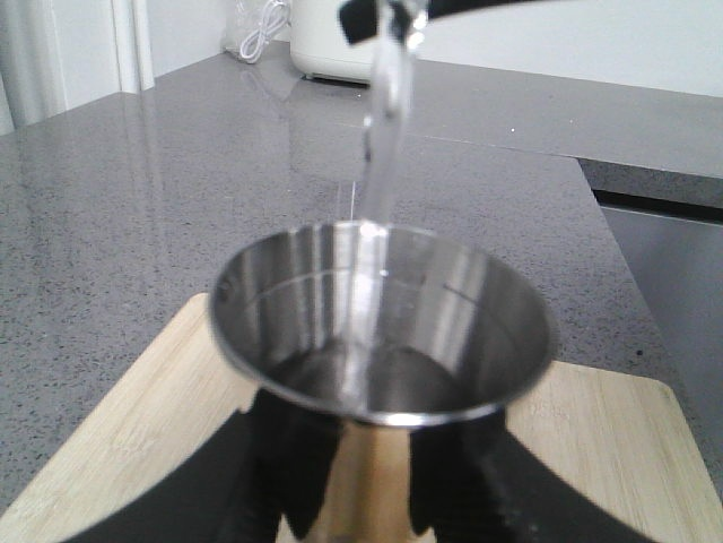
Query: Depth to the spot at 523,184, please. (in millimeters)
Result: ~621 millimeters
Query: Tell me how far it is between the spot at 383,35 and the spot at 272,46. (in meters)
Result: ~1.221 meters
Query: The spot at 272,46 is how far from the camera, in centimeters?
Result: ~122.2 centimeters
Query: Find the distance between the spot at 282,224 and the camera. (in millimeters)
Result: ~479 millimeters
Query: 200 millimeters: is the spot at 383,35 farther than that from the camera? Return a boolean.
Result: false
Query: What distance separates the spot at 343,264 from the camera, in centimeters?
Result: ~9.9 centimeters
